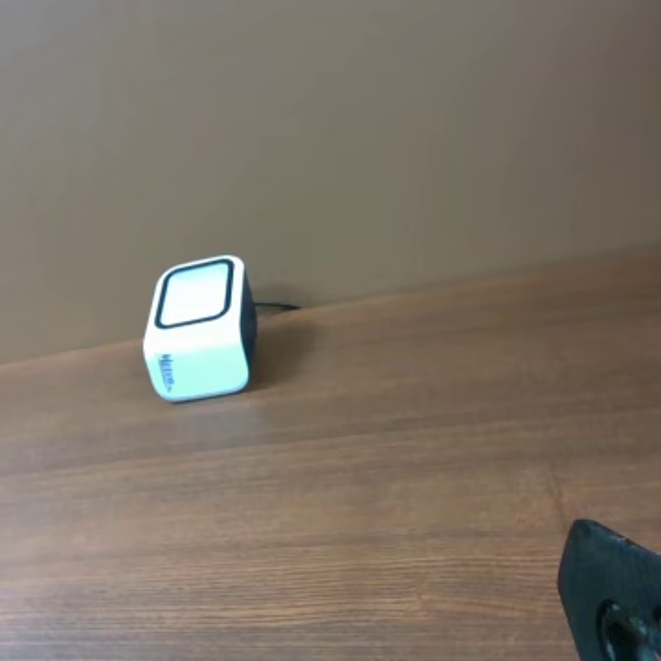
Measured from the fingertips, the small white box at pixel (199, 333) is 0.415 m away.
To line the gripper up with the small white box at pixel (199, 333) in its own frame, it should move 0.066 m to the left and 0.142 m down.
